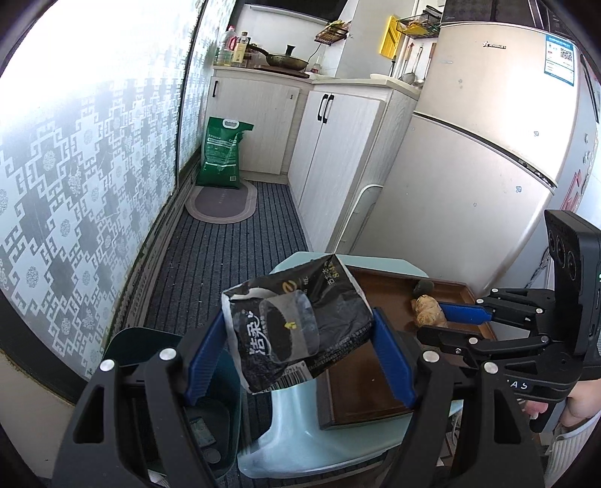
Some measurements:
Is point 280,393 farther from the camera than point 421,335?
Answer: yes
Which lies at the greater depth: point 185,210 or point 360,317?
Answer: Point 185,210 is the farther one.
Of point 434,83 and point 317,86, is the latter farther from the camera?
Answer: yes
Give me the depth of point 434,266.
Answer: About 40.7 centimetres.
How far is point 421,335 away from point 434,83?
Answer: 55.2 centimetres or so.
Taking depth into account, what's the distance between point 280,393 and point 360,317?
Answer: Looks like 14.2 centimetres.
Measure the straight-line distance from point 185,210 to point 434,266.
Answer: Roughly 107.5 centimetres in a straight line.
